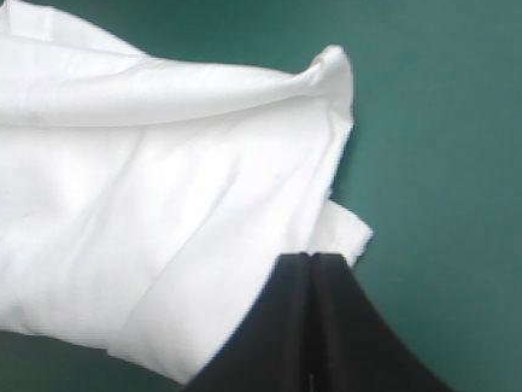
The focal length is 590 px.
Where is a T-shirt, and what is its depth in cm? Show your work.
Pixel: (115, 192)
Endpoints: (109, 352), (153, 56)
Size in pixels = sqrt((153 - 109)^2 + (352 - 56)^2) = 299 px
Real size ≈ 16.0 cm
Depth = focal length * real size / size in pixels = 590 * 16.0 / 299 = 31.6 cm
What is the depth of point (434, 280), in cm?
28.3
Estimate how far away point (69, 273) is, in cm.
30.9
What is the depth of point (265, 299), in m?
0.098
